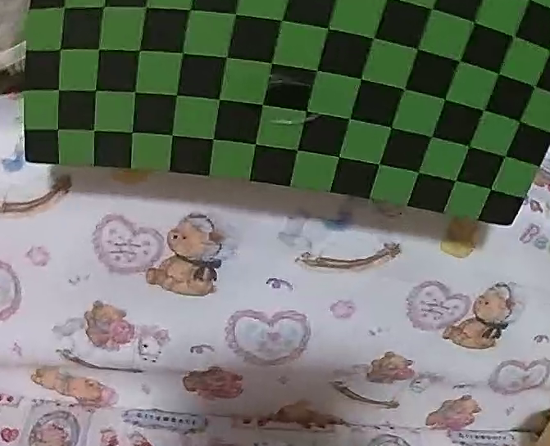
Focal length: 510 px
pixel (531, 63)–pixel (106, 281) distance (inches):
7
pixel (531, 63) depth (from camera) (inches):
5
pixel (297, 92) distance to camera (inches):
6
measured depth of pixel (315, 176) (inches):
6
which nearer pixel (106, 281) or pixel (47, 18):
pixel (47, 18)
